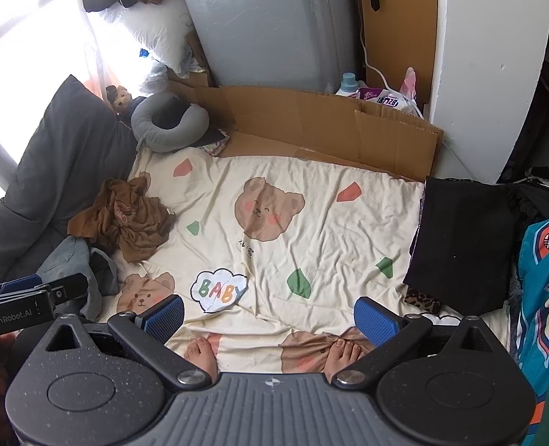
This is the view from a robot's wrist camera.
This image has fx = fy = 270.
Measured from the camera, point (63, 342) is 0.064 m away.
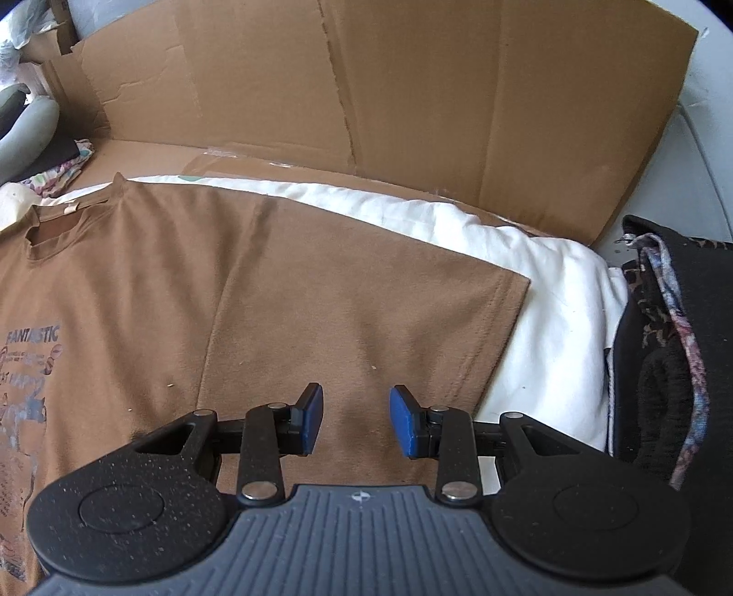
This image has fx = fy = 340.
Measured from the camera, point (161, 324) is 0.209 m away.
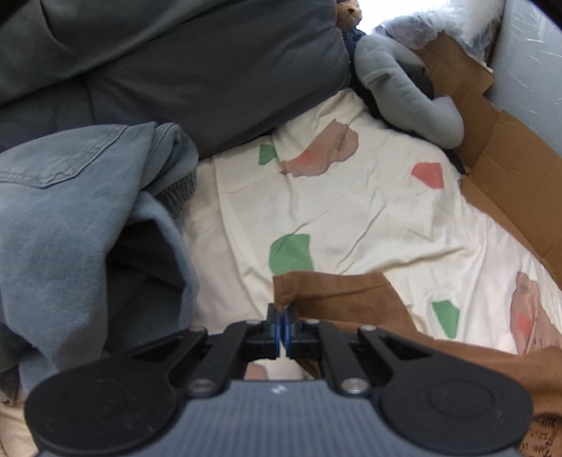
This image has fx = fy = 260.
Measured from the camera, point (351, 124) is 0.408 m away.
